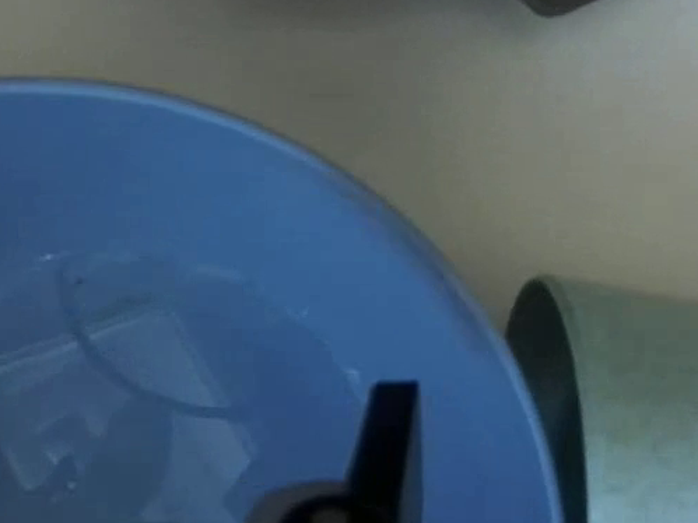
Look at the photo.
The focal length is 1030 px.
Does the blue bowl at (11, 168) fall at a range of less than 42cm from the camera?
yes

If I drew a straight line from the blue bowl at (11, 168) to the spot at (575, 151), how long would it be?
122mm

